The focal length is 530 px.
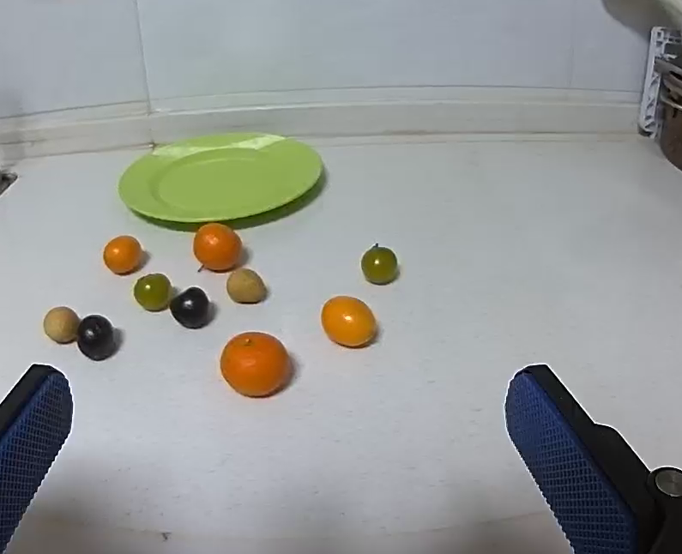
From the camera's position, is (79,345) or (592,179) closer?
(79,345)

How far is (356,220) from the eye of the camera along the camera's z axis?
1.622ft

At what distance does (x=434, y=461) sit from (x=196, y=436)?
0.443ft

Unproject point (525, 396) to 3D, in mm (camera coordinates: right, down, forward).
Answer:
(39, 26, 107)

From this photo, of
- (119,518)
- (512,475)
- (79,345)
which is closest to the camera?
(119,518)

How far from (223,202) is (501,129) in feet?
1.298

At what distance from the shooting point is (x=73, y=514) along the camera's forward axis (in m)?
0.237

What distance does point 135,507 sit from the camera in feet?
0.809

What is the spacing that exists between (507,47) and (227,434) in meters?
0.590

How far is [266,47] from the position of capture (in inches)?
24.12

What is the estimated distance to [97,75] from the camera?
0.612m

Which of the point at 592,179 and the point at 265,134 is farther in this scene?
the point at 265,134

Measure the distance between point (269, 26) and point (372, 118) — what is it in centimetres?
17.8

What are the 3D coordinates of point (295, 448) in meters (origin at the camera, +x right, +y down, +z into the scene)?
(-0.024, 0.097, 0.286)

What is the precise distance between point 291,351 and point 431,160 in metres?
0.344

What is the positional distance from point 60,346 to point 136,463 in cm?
12.7

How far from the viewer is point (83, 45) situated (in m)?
0.585

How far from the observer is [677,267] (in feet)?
1.378

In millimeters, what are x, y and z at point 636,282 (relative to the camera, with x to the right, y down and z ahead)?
(254, 12, 404)

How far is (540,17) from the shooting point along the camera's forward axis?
605 mm

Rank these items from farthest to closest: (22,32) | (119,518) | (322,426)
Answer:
(22,32) → (322,426) → (119,518)

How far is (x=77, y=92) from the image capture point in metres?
0.622

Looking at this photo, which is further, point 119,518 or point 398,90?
point 398,90
